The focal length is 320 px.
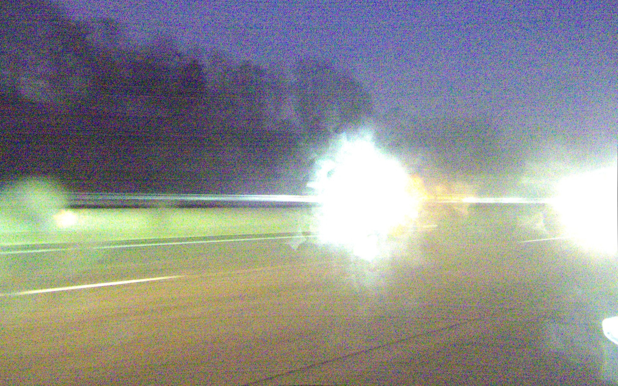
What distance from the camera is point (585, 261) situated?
7.58 m

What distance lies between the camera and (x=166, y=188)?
34.2 metres

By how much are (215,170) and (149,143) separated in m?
8.00

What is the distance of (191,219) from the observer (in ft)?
35.0

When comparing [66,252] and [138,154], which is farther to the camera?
[138,154]

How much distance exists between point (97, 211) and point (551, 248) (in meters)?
13.4

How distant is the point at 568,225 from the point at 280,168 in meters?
32.0

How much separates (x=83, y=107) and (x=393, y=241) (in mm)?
51127

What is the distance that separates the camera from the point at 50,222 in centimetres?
884

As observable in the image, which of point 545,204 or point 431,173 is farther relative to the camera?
point 431,173

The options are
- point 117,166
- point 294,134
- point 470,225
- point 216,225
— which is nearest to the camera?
point 216,225

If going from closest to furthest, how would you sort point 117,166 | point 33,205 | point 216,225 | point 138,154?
point 33,205, point 216,225, point 117,166, point 138,154

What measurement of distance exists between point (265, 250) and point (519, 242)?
8323 mm

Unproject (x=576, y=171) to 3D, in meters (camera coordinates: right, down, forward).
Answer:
(22.05, -1.86, 26.35)

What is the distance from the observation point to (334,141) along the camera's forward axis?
65.9 meters

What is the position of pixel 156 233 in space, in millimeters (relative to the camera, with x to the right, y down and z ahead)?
(-4888, 1159, 10028)

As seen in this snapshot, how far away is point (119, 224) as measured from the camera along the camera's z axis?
9631mm

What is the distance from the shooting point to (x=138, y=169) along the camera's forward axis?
3662cm

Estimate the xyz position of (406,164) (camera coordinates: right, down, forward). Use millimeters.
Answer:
(9883, -3116, 32975)

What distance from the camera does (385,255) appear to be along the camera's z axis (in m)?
7.74

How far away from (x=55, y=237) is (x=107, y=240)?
1.21 meters

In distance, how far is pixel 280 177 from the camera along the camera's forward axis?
146 ft

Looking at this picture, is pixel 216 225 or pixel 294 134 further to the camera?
pixel 294 134
